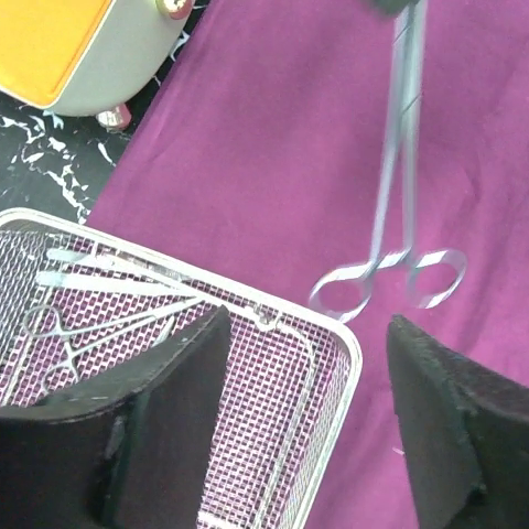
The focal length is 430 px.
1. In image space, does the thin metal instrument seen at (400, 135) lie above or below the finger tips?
above
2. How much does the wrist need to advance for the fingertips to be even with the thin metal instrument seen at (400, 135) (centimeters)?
21.8
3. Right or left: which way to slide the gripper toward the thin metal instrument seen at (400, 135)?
right
